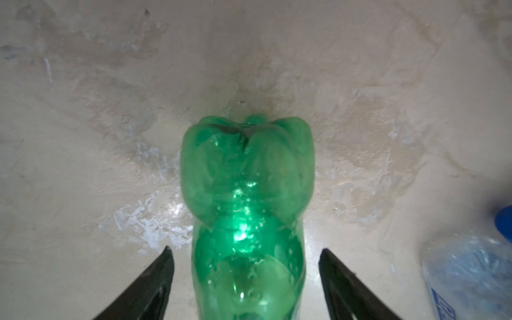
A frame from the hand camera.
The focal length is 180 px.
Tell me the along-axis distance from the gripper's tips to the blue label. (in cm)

1.2

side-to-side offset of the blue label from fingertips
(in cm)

15.7 to the right

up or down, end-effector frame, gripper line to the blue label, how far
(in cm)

7.7 down

